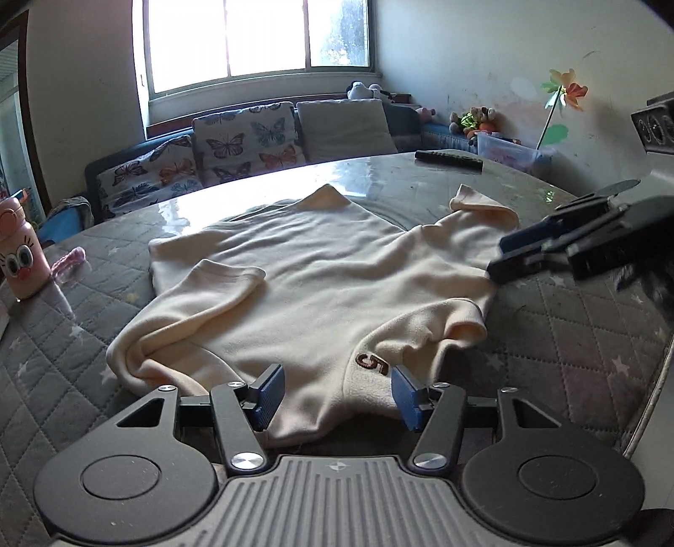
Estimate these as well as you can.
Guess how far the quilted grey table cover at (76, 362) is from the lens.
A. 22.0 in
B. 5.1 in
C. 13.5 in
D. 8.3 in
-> D. 8.3 in
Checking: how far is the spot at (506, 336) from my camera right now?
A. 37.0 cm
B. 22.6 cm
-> B. 22.6 cm
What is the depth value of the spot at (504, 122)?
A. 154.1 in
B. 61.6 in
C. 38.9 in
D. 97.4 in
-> B. 61.6 in
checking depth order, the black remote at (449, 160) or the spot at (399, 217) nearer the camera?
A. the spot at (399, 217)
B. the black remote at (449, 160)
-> A. the spot at (399, 217)
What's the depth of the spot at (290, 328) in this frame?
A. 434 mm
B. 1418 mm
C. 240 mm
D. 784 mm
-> C. 240 mm
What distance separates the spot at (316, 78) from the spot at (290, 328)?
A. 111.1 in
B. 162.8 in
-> A. 111.1 in
